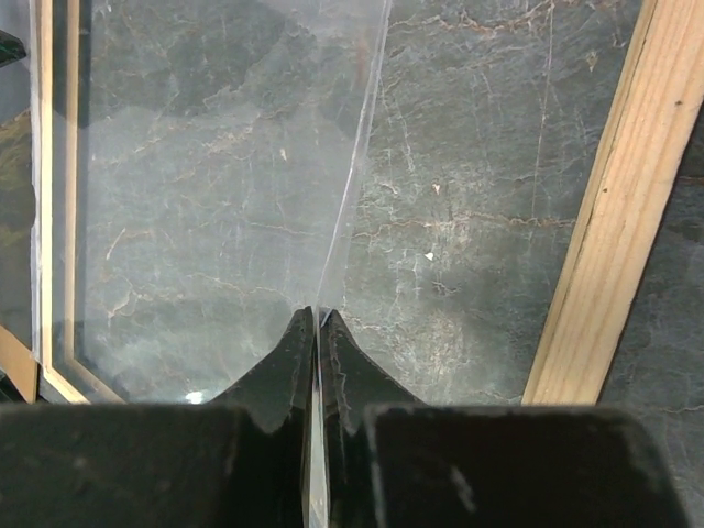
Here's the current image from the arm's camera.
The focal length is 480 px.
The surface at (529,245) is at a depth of 0.153 m.
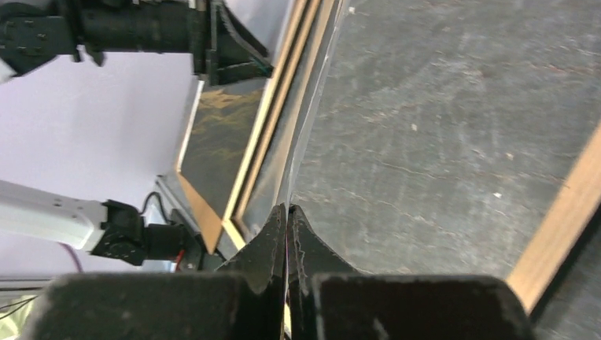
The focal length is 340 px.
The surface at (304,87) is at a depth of 0.391 m.
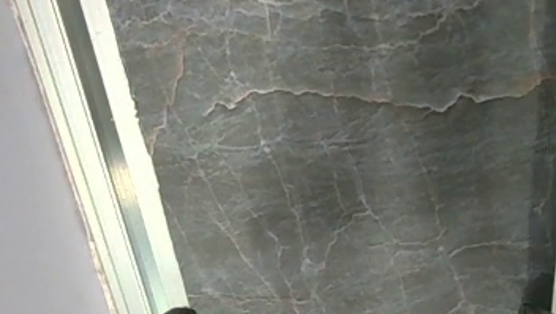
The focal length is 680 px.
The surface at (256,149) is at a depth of 0.161 m.
